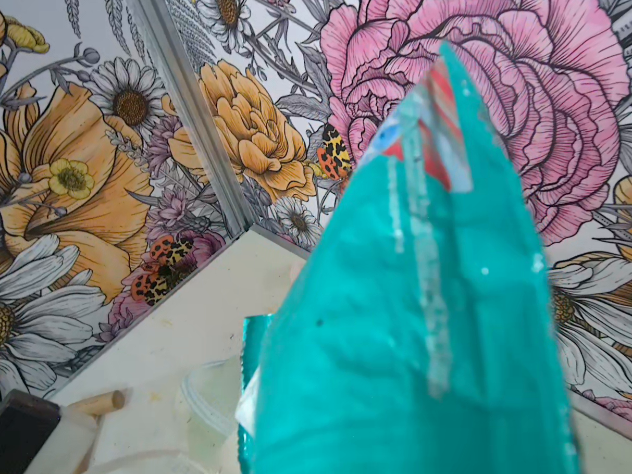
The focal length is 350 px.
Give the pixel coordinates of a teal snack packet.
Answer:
[413,345]

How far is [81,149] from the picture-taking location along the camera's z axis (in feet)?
1.996

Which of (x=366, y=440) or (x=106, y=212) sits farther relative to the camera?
(x=106, y=212)

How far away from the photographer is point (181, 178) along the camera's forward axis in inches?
29.39

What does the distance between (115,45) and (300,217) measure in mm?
389

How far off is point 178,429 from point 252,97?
490 mm

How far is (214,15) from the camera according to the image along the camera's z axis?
529 millimetres

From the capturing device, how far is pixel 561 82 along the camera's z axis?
10.69 inches

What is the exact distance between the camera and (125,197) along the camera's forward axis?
68.3cm

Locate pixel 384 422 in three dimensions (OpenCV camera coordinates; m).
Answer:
(0.012, 0.031, 0.060)

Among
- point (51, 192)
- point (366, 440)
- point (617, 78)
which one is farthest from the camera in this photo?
point (51, 192)

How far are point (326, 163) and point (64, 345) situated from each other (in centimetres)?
56.1

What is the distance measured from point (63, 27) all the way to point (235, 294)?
45.5 centimetres

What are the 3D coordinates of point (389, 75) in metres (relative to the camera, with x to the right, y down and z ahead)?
(0.084, -0.168, 0.385)

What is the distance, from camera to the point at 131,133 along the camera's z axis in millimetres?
652

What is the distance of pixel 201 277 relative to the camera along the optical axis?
76.1 centimetres

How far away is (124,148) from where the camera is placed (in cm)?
65.3

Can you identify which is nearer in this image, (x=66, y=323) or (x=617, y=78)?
(x=617, y=78)
